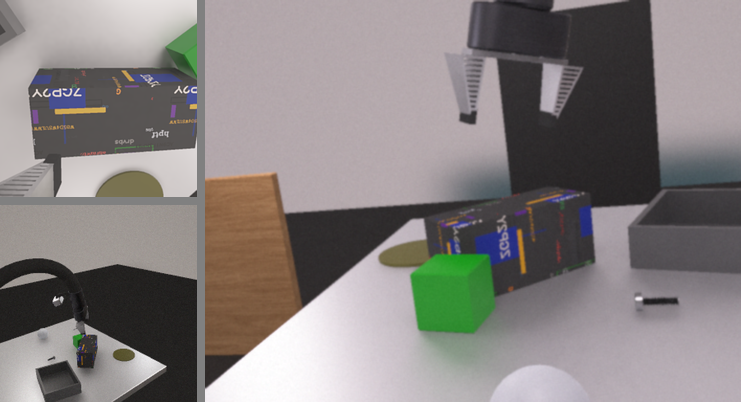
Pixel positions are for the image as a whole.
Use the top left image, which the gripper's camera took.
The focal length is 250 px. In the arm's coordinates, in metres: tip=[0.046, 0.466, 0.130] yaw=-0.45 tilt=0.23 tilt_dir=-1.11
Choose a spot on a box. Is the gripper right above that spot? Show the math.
Box: pixel (113, 110)
Spot straight below the gripper: (112, 117)
Error right in the image: about 0.001 m
Error up in the image: about 0.007 m
Image right, in the arm's axes = (cos(yaw), sin(yaw)) = (cos(-0.45), sin(-0.45)) = (0.900, -0.435)
Image up, in the arm's axes = (-sin(yaw), cos(yaw)) = (0.435, 0.900)
Move = error right * image right + error up * image up = 0.001 * (0.900, -0.435) + 0.007 * (0.435, 0.900) = (0.004, 0.006) m
New position = tip + move = (0.046, 0.466) + (0.004, 0.006) = (0.050, 0.472) m
Length of the move = sqrt(0.004^2 + 0.006^2) = 0.007 m
Lined up (within 0.02 m)? 0.007 < 0.02, so yes
